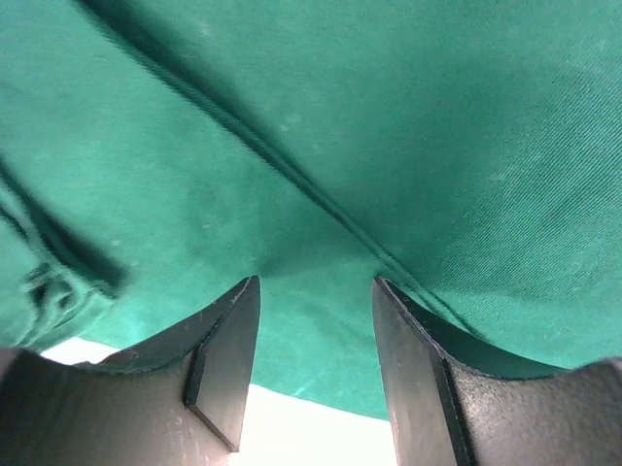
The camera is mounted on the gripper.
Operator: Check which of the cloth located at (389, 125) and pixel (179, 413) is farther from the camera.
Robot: The cloth located at (389, 125), it's more distant.
